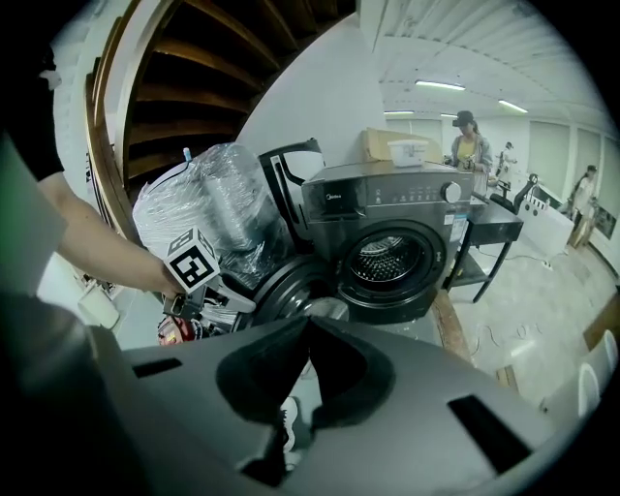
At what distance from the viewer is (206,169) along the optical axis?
1.282ft

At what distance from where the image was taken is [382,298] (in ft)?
2.188

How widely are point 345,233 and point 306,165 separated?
80.5 centimetres

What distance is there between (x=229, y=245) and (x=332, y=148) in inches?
56.75

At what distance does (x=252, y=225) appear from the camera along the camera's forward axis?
56.7 centimetres

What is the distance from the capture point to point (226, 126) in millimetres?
1154

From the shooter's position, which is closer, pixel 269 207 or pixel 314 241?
pixel 314 241

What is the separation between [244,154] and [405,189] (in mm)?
640

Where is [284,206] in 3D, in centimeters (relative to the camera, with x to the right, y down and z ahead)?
(-21.0, -33.9, 120.5)

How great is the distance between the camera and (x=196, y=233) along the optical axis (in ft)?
0.668

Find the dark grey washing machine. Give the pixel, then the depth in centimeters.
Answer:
(387, 219), 43.5 centimeters

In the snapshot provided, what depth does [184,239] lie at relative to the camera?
193mm

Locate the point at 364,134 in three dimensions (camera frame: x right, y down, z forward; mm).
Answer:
(568, -1151, 1221)

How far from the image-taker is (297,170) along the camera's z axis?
105.2 centimetres

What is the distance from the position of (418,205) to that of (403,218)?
0.207 ft

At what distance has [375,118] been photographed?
1114 millimetres

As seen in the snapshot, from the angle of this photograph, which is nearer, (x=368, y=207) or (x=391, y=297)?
(x=368, y=207)

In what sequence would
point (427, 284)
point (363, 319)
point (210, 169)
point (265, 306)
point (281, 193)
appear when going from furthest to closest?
point (281, 193)
point (363, 319)
point (427, 284)
point (210, 169)
point (265, 306)
